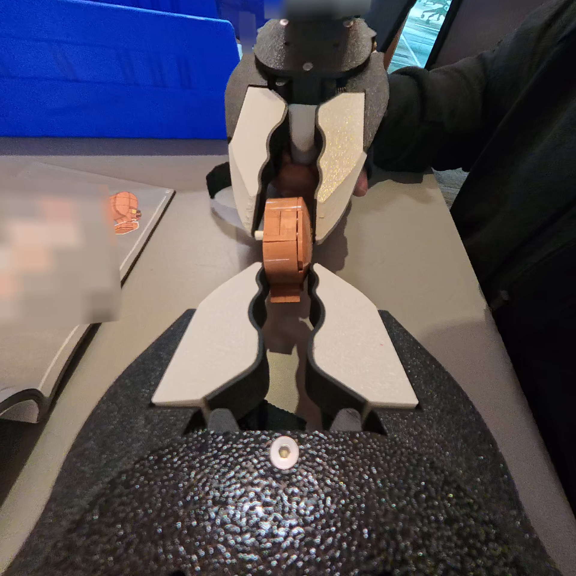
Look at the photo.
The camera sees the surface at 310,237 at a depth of 132mm.
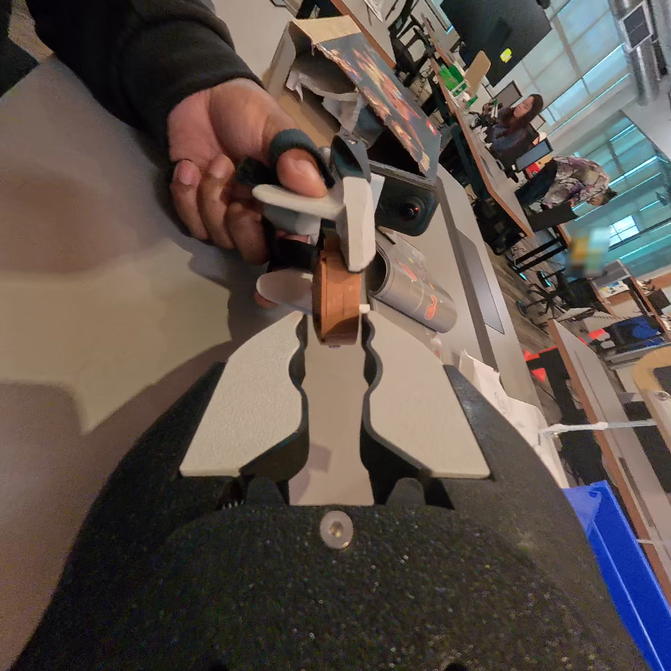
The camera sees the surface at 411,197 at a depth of 231mm.
